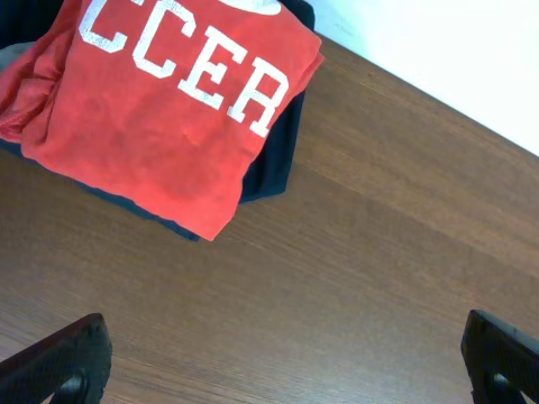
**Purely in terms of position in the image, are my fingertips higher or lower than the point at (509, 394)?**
In the image, the fingertips appear higher than the point at (509, 394).

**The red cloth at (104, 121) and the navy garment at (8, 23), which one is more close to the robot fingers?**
Pretty sure it's the red cloth.

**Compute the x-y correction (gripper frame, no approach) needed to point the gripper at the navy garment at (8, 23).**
It's 231 mm to the left and 75 mm up in the gripper's frame.

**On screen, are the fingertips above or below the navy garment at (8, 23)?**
The fingertips appear below the navy garment at (8, 23) in the photo.

